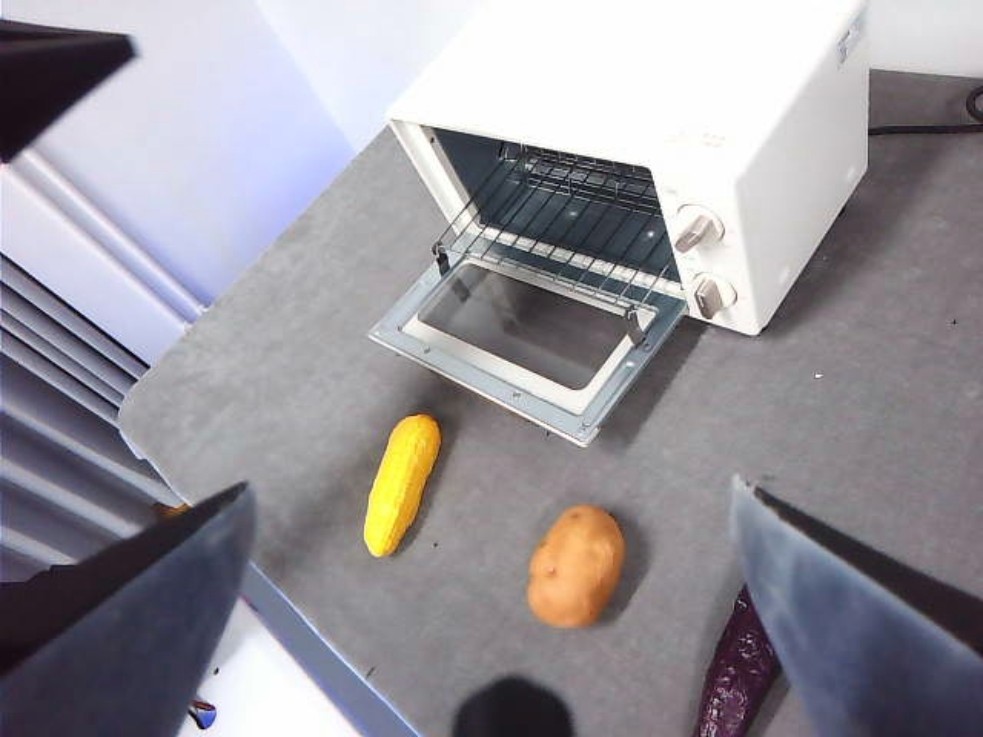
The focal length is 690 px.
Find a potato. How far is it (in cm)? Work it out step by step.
Location: (575, 567)
Opposite edges: (548, 622), (604, 510)
Size in the image = sqrt((604 - 548)^2 + (622 - 510)^2) = 125 px
Actual size ≈ 9.0 cm
Distance from the camera = focal length * actual size / size in the image = 690 * 9.0 / 125 = 49.7 cm
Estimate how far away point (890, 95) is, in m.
0.697
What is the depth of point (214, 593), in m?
0.108
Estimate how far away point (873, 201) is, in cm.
63.4
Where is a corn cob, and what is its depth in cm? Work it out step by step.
Location: (415, 438)
Opposite edges: (375, 556), (424, 415)
Size in the image = sqrt((424 - 375)^2 + (556 - 415)^2) = 149 px
Actual size ≈ 13.1 cm
Distance from the camera = focal length * actual size / size in the image = 690 * 13.1 / 149 = 60.7 cm
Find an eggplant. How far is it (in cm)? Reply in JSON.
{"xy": [745, 667], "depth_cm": 43.8}
